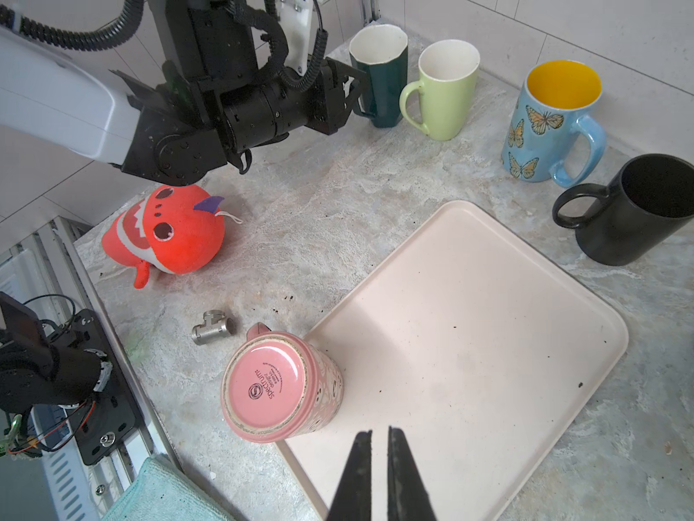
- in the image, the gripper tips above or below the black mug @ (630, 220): Below.
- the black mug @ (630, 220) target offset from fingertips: 27.0 cm to the right; 0.3 cm up; 23.8 cm forward.
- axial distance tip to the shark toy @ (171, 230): 29.8 cm.
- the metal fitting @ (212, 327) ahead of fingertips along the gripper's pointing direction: 25.5 cm.
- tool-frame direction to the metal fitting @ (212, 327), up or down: Down.
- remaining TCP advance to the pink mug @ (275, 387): 12.5 cm.
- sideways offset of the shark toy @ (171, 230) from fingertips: 25.8 cm to the left.
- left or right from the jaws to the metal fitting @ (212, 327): Left.
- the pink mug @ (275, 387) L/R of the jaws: Left.
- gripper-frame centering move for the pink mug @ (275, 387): 8.6 cm to the left; 10.1 cm down.
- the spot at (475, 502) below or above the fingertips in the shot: Below.
